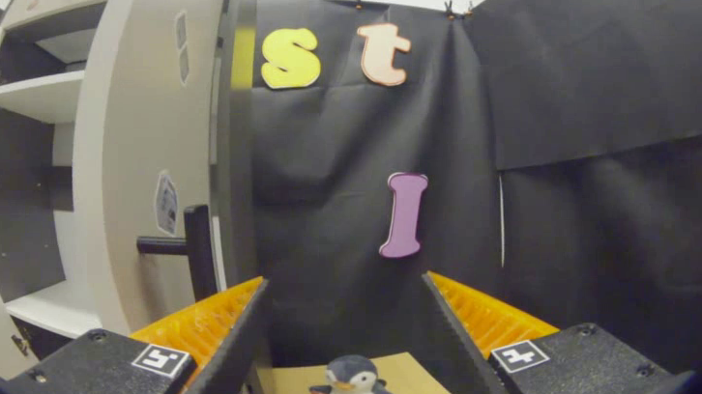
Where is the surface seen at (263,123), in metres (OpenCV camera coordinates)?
(-0.253, -0.238, 0.843)

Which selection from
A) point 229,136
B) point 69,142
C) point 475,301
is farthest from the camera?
point 69,142

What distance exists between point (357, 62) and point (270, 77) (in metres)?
0.284

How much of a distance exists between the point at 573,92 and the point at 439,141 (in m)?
0.464

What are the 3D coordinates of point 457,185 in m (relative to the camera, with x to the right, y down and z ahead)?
(0.344, -0.034, 0.956)

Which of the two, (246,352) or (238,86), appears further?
(238,86)

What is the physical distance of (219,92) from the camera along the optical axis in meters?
0.311

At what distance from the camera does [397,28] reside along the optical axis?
0.917 metres

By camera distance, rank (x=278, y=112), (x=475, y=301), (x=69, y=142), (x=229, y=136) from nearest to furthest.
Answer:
1. (x=475, y=301)
2. (x=229, y=136)
3. (x=69, y=142)
4. (x=278, y=112)

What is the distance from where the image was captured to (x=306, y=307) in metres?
0.904

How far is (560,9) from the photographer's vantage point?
22.76 inches

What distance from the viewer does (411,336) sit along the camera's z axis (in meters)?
0.976

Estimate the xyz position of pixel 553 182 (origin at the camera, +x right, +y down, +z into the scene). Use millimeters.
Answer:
(591, -29, 765)

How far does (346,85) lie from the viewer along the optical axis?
892 millimetres

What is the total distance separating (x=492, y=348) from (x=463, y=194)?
36.53 inches

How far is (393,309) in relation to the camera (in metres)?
0.959

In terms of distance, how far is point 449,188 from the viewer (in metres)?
0.958

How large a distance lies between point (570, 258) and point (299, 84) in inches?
39.75

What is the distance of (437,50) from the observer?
36.36 inches

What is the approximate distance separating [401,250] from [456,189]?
0.918ft

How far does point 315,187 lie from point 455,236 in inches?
19.03

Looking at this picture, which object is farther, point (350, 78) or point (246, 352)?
point (350, 78)

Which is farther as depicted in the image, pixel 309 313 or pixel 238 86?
pixel 309 313
